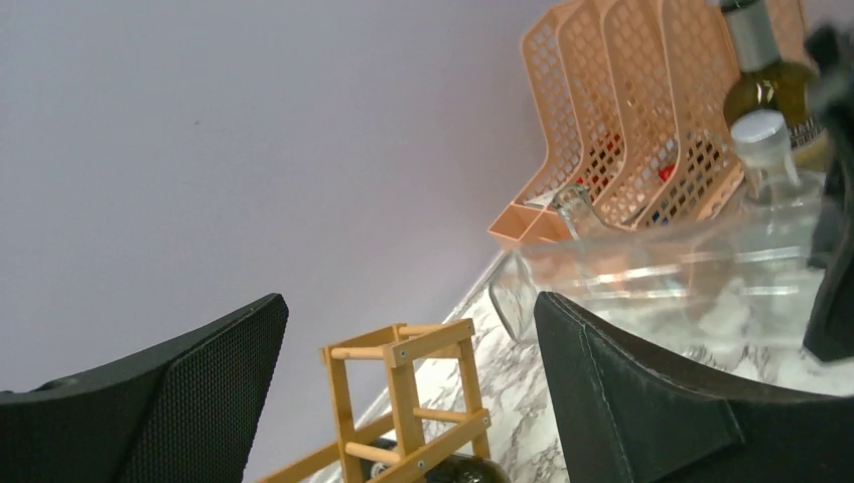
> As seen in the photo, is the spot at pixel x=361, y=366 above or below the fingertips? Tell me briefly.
The spot at pixel x=361, y=366 appears below the fingertips in the photo.
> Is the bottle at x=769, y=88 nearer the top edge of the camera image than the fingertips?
Yes.
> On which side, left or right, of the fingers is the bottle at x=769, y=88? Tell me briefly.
From what I can see, right.
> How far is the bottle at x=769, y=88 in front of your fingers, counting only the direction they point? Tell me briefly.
0.261m along the approach axis.
